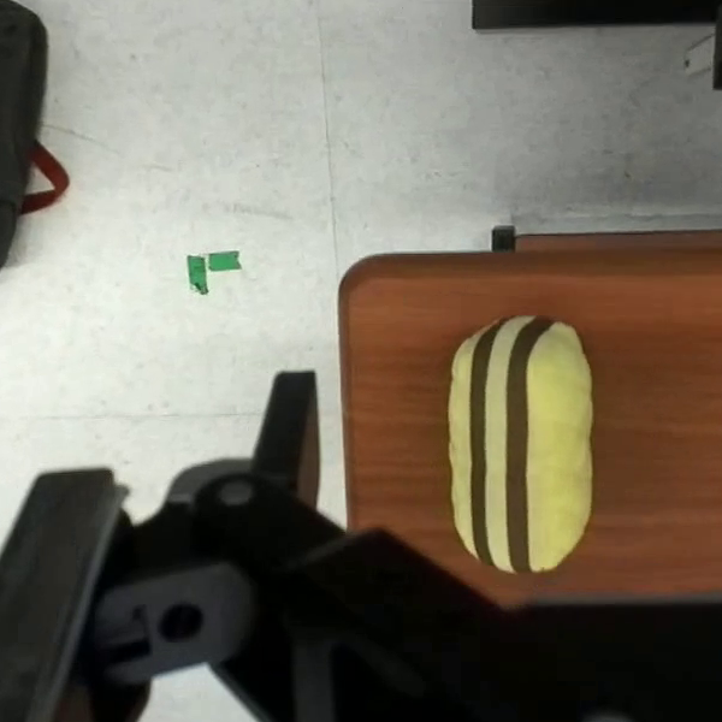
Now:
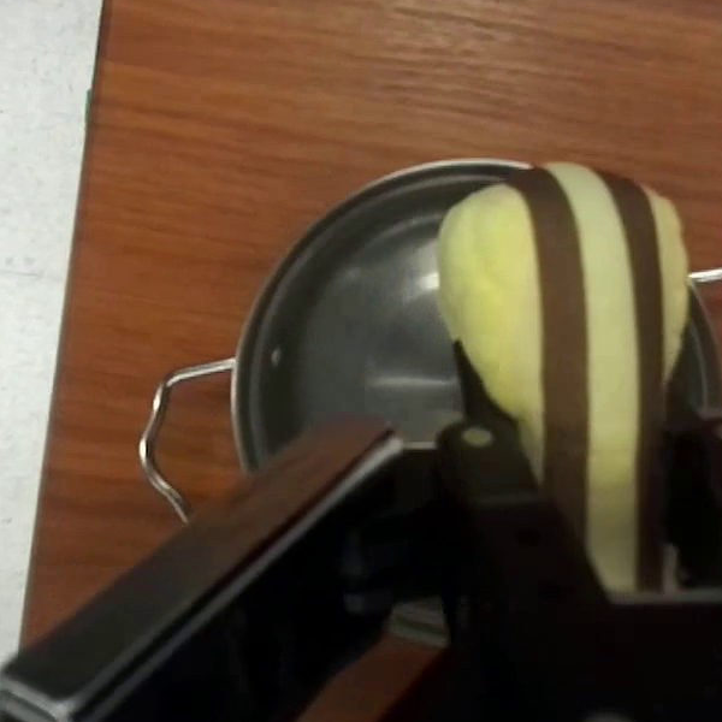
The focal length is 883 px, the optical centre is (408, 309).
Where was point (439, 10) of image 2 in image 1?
hidden
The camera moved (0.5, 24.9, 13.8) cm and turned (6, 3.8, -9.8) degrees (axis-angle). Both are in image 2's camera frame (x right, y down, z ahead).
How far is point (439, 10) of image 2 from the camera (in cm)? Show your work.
In image 1: hidden, so can't triangulate
Depth ~ 26.5 cm
